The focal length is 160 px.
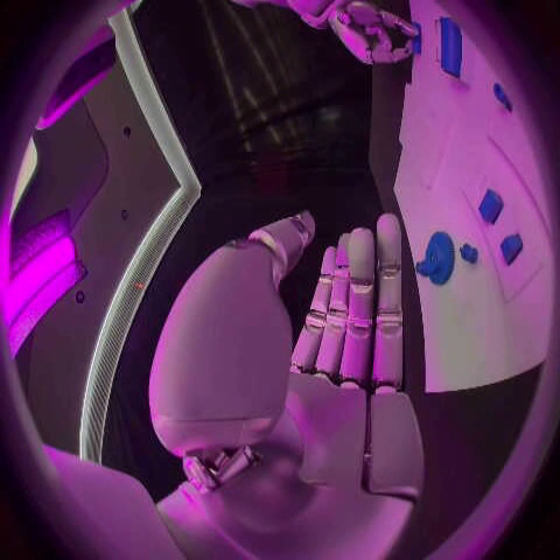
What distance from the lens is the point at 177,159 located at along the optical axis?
1.286m

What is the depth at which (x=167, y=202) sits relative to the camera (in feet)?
4.187

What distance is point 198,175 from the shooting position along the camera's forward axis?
1499mm

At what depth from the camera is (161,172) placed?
3.853ft

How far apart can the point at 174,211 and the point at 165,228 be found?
0.166m

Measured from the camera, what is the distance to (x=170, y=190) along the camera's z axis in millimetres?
1288

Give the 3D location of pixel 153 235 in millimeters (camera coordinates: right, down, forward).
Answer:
(-1226, -342, 1182)

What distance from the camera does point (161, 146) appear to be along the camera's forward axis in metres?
1.113

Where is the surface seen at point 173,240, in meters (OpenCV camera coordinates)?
(-1.071, -0.308, 1.316)

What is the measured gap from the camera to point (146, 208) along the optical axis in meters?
1.113

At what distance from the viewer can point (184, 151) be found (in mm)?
1335

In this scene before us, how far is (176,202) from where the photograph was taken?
4.372 ft

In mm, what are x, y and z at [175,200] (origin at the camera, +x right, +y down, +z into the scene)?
(-1093, -656, 1321)
